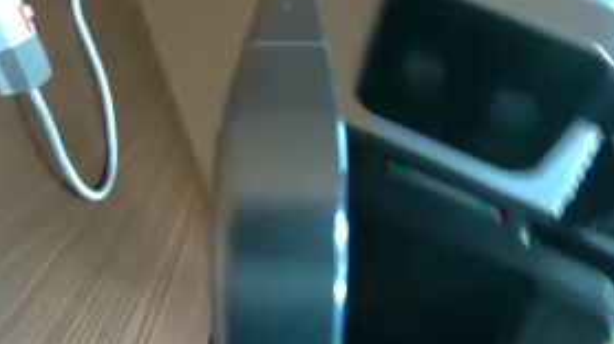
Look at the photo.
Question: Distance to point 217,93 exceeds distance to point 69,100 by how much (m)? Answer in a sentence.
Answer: My estimate is 0.317 m.

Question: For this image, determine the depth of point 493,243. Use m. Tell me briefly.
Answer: 0.156 m from the camera.

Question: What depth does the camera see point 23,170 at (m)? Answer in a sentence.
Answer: I'd estimate 0.498 m.

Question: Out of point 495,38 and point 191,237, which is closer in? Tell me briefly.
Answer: Point 495,38.

